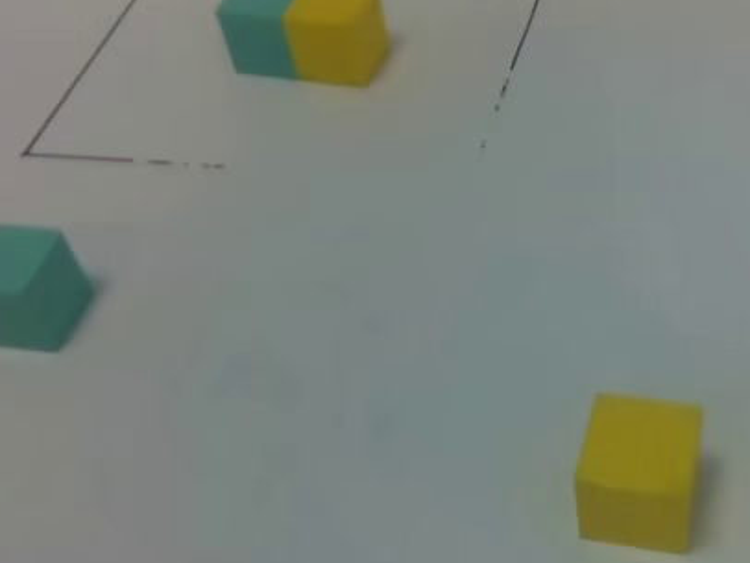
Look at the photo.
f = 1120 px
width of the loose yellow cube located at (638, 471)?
4.1 cm
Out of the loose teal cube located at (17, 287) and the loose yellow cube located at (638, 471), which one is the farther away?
The loose teal cube
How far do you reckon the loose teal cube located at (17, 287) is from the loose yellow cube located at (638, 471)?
27.2 cm
